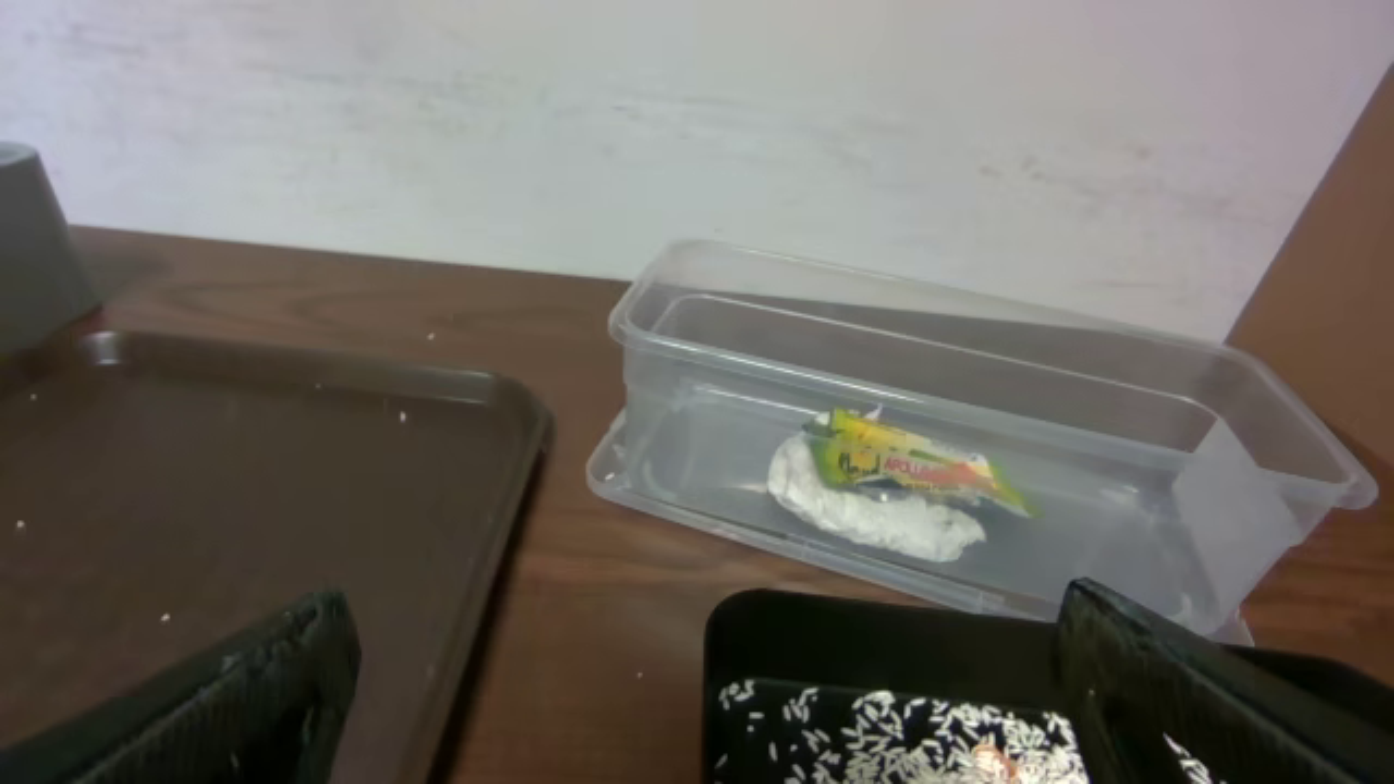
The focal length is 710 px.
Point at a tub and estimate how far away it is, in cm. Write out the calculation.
Pixel: (698, 382)
Endpoints: (624, 382), (1316, 520)
Apparent size = sqrt((1316 - 624)**2 + (520 - 382)**2) = 706 px
True size ~ 29.6 cm
Distance = focal length * true size / apparent size = 710 * 29.6 / 706 = 29.8 cm
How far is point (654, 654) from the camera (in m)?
0.290
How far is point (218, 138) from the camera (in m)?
0.554
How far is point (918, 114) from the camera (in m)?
0.539
